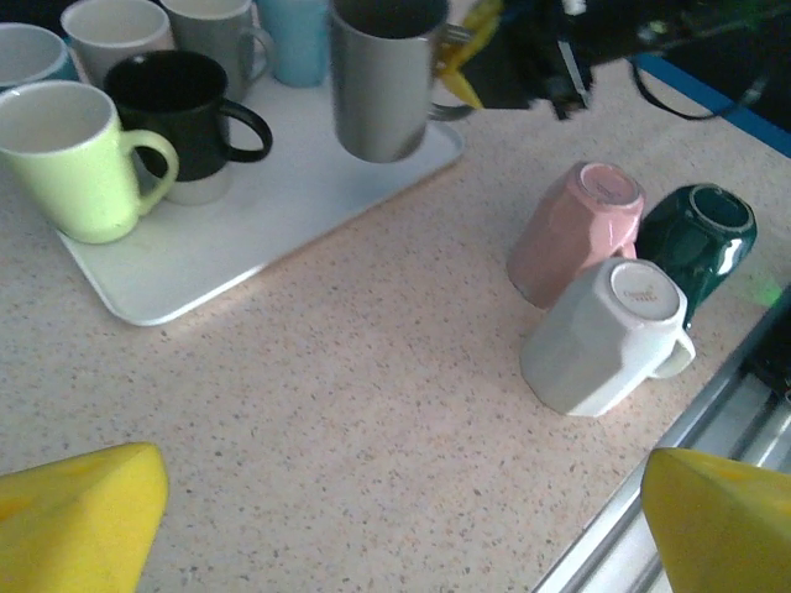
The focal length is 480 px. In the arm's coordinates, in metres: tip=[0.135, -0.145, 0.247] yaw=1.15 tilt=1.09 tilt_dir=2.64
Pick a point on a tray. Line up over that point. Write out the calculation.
Tray: at (186, 253)
Going straight down, the gripper lands at: (343, 580)
Error right in the picture ≈ -0.150 m
Error up in the picture ≈ 0.232 m
Picture right, in the arm's axes = (cos(yaw), sin(yaw)) = (cos(1.15), sin(1.15)) = (0.408, 0.913)
Picture up, in the arm's axes = (-sin(yaw), cos(yaw)) = (-0.913, 0.408)
Move = error right × picture right + error up × picture up = -0.150 × (0.408, 0.913) + 0.232 × (-0.913, 0.408) = (-0.273, -0.042) m
New position = tip + move = (0.135, -0.145) + (-0.273, -0.042) = (-0.138, -0.187) m
Distance to move = √((-0.273)² + (-0.042)²) = 0.276 m
Lined up before moving (within 0.02 m)? 0.276 ≥ 0.02, so no
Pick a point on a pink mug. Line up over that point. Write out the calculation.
Pink mug: at (583, 222)
Going straight down, the gripper lands at: (343, 580)
Error right in the picture ≈ 0.151 m
Error up in the picture ≈ 0.216 m
Picture right, in the arm's axes = (cos(yaw), sin(yaw)) = (cos(1.15), sin(1.15)) = (0.408, 0.913)
Picture up, in the arm's axes = (-sin(yaw), cos(yaw)) = (-0.913, 0.408)
Move = error right × picture right + error up × picture up = 0.151 × (0.408, 0.913) + 0.216 × (-0.913, 0.408) = (-0.136, 0.226) m
New position = tip + move = (0.135, -0.145) + (-0.136, 0.226) = (-0.001, 0.081) m
Distance to move = √((-0.136)² + 0.226²) = 0.264 m
Lined up before moving (within 0.02 m)? 0.264 ≥ 0.02, so no
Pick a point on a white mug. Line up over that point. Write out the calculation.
White mug: at (613, 334)
Going straight down, the gripper lands at: (343, 580)
Error right in the picture ≈ 0.148 m
Error up in the picture ≈ 0.123 m
Picture right, in the arm's axes = (cos(yaw), sin(yaw)) = (cos(1.15), sin(1.15)) = (0.408, 0.913)
Picture up, in the arm's axes = (-sin(yaw), cos(yaw)) = (-0.913, 0.408)
Move = error right × picture right + error up × picture up = 0.148 × (0.408, 0.913) + 0.123 × (-0.913, 0.408) = (-0.052, 0.185) m
New position = tip + move = (0.135, -0.145) + (-0.052, 0.185) = (0.083, 0.040) m
Distance to move = √((-0.052)² + 0.185²) = 0.192 m
Lined up before moving (within 0.02 m)? 0.192 ≥ 0.02, so no
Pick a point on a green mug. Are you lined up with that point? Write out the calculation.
Green mug: at (45, 132)
Going straight down, the gripper lands at: (343, 580)
Error right in the picture ≈ -0.242 m
Error up in the picture ≈ 0.269 m
Picture right, in the arm's axes = (cos(yaw), sin(yaw)) = (cos(1.15), sin(1.15)) = (0.408, 0.913)
Picture up, in the arm's axes = (-sin(yaw), cos(yaw)) = (-0.913, 0.408)
Move = error right × picture right + error up × picture up = -0.242 × (0.408, 0.913) + 0.269 × (-0.913, 0.408) = (-0.344, -0.111) m
New position = tip + move = (0.135, -0.145) + (-0.344, -0.111) = (-0.209, -0.256) m
Distance to move = √((-0.344)² + (-0.111)²) = 0.361 m
Lined up (within 0.02 m)? 0.361 ≥ 0.02, so no
